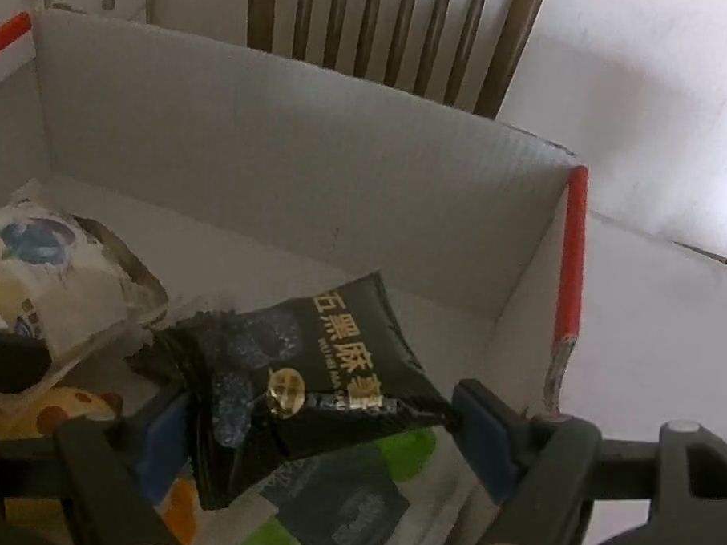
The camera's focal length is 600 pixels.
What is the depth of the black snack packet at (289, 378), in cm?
13.8
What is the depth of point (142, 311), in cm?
21.7
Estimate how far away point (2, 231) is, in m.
0.203
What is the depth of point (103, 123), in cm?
29.5
